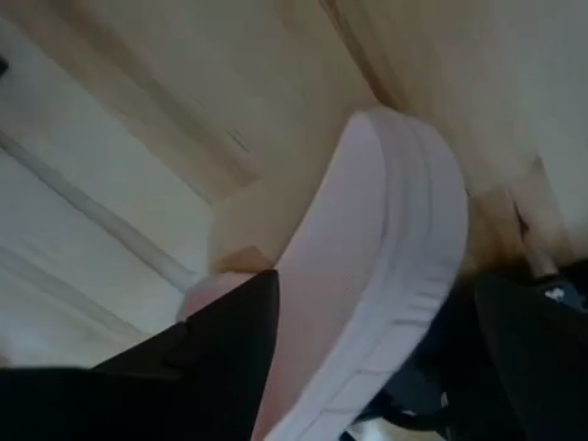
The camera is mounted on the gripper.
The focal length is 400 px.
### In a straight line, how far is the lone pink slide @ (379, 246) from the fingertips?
1.7 centimetres.

